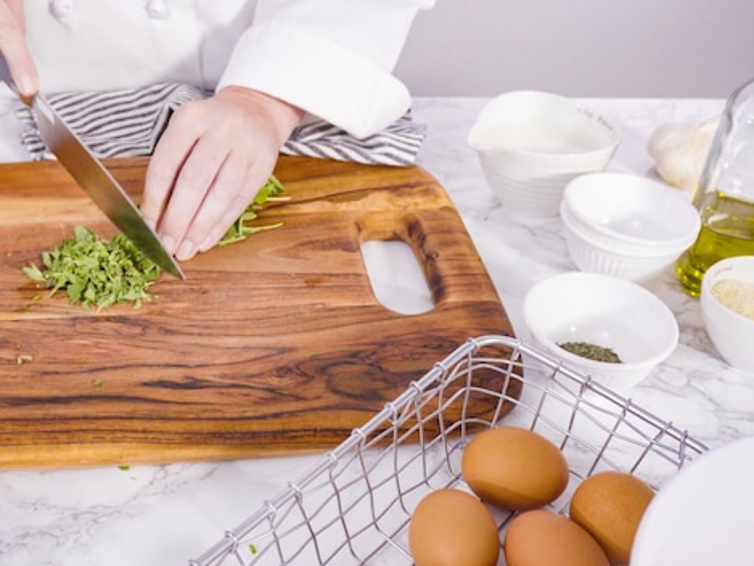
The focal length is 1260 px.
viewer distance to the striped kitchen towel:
1.00 metres
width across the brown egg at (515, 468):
0.04 metres
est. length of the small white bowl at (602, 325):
0.10 metres
